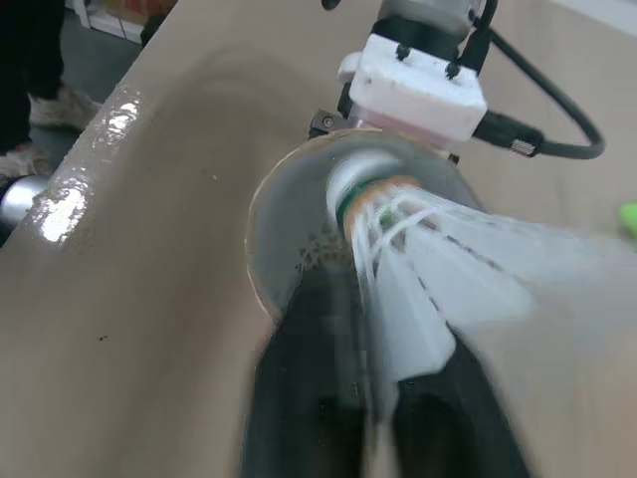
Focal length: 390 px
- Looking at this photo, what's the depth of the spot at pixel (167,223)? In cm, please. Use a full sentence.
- The spot at pixel (167,223) sits 24.1 cm from the camera.
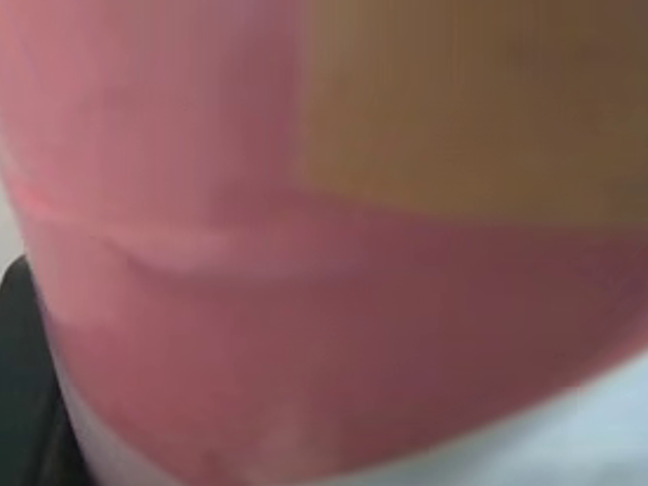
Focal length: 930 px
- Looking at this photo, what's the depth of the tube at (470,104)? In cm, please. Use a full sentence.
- The tube at (470,104) sits 4.8 cm from the camera.
